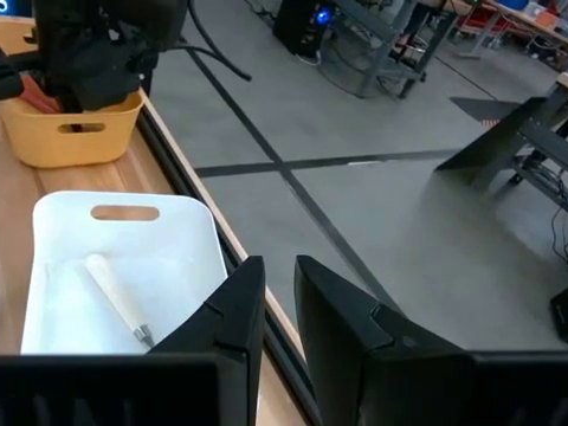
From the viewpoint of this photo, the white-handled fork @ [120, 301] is 0.32 meters away.
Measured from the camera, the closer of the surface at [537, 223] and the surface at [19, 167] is the surface at [19, 167].
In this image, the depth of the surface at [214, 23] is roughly 3.30 meters.
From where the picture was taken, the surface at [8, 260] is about 0.31 meters away.
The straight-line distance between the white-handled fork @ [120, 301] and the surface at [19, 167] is 0.20 meters.
